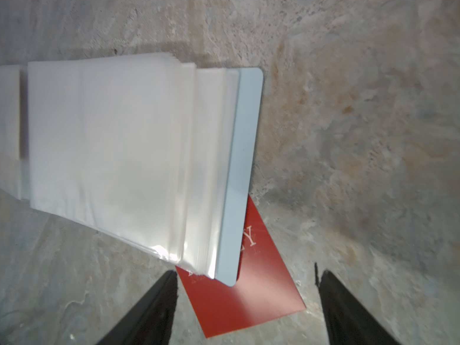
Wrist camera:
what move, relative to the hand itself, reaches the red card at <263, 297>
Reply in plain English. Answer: You'd move 0.7 cm right, 5.5 cm down and 2.7 cm forward.
